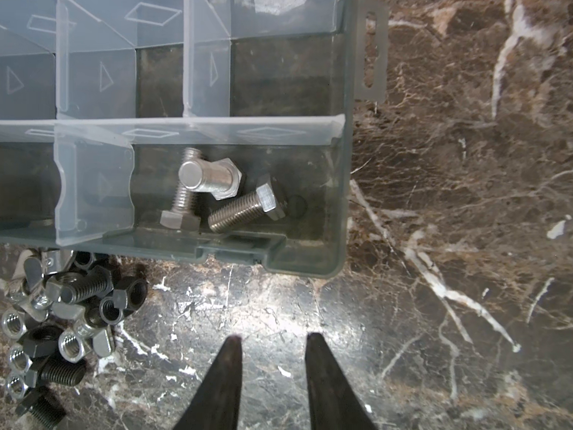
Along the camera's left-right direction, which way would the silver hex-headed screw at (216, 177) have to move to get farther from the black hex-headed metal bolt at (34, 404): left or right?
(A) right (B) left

A

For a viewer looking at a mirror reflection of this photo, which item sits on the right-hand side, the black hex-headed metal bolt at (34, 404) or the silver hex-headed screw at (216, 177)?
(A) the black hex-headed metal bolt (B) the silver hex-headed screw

A

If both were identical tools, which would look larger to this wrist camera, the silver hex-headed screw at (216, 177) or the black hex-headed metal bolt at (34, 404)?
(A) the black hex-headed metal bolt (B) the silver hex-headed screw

B

